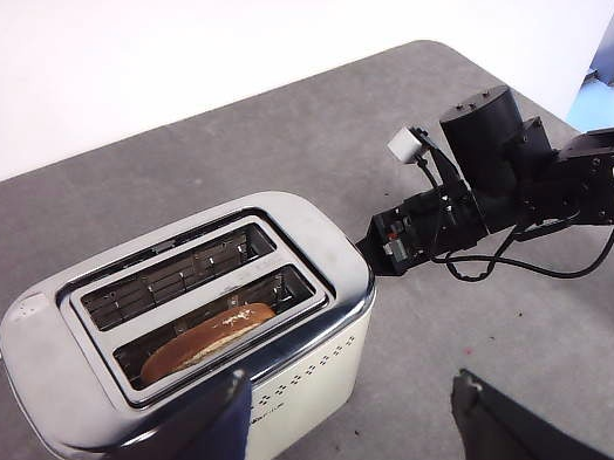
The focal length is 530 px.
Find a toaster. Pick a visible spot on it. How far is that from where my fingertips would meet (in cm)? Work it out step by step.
Where the fingertips would meet: at (358, 409), depth ≈ 12.3 cm
Toaster: at (311, 365), depth ≈ 38.9 cm
Forward = object depth - fingertip depth = 38.9 - 12.3 = 26.6 cm
Right of the fingertips ≈ -3.3 cm
Down from the fingertips ≈ 3.2 cm
Straight-line distance = √(forward² + right² + down²) = √(26.6² + (-3.3)² + 3.2²) = 27.0 cm
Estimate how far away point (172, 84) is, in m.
0.755
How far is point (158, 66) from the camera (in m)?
0.722
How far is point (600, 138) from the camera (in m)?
0.430
